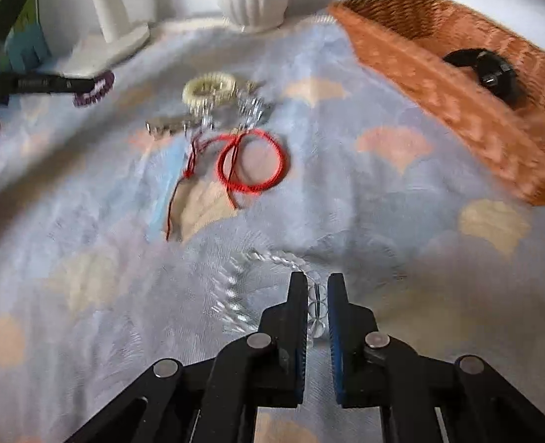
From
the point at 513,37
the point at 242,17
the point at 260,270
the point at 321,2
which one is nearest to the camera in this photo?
the point at 260,270

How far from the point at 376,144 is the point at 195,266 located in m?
0.149

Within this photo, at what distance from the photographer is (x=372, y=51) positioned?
0.238 m

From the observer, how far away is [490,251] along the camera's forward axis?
0.486 ft

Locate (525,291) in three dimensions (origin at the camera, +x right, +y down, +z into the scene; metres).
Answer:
(0.145, 0.044, 0.129)

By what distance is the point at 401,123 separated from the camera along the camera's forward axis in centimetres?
21.9

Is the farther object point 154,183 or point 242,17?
point 242,17

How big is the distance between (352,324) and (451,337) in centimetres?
8.1

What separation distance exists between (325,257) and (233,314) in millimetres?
57

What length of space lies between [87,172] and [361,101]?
0.808ft

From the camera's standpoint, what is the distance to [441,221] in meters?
0.165

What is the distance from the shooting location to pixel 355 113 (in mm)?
231

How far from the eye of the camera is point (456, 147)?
0.199 metres

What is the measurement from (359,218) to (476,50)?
0.182m

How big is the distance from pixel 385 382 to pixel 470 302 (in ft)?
0.347

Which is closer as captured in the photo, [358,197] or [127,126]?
[358,197]

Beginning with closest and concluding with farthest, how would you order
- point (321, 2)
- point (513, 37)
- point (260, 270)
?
point (260, 270) < point (513, 37) < point (321, 2)

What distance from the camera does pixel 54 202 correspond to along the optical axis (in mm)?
215

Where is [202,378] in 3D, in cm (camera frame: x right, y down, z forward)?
(-1.9, 4.1, 7.1)

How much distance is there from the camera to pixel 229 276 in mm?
162

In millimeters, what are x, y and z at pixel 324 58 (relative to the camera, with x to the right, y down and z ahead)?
(51, -174, 291)

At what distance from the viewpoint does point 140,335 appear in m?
0.147

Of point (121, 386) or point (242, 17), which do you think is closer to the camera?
point (121, 386)
